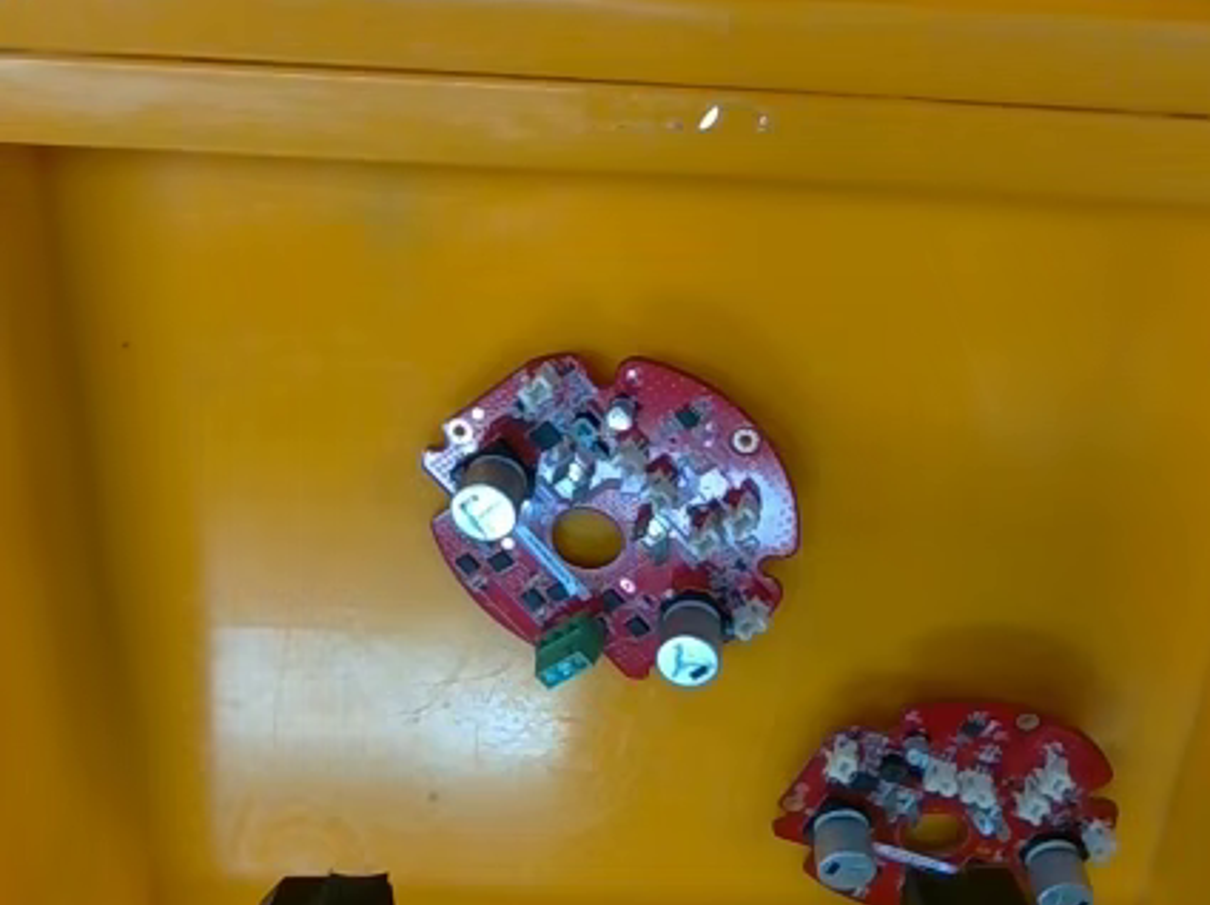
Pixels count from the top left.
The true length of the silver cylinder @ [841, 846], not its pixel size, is 22 millimeters.
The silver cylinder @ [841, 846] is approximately 15 millimeters in width.
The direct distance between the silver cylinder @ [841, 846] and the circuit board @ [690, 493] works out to 112 millimeters.
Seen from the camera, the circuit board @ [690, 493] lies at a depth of 273 millimeters.
